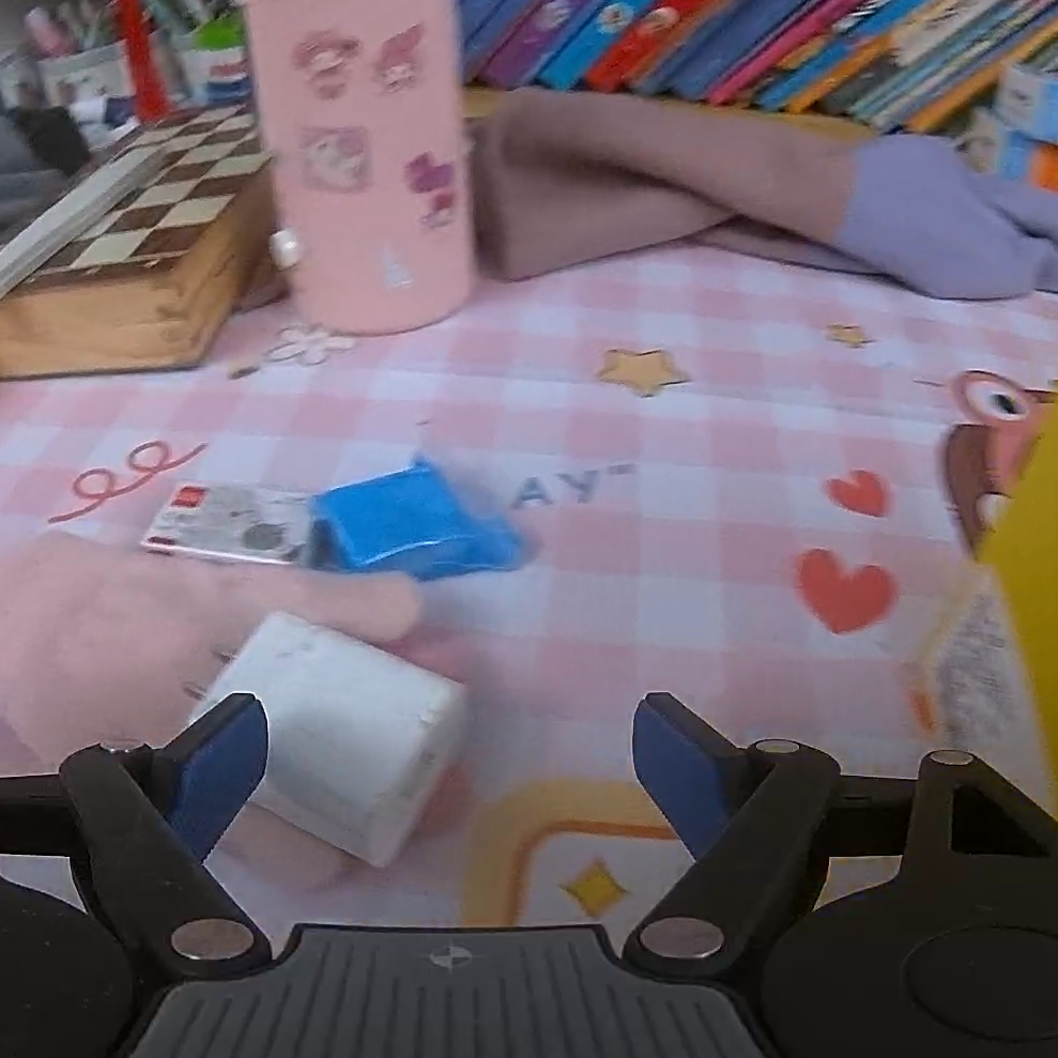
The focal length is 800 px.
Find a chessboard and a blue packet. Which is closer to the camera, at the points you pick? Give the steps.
Chessboard: at (141, 294), depth ~ 30.5 cm
Blue packet: at (403, 521), depth ~ 22.9 cm
Compare the depths: 22.9 < 30.5
Closer to the camera: blue packet
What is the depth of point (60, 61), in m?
0.573
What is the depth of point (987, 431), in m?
0.275
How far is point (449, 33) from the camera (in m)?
0.272
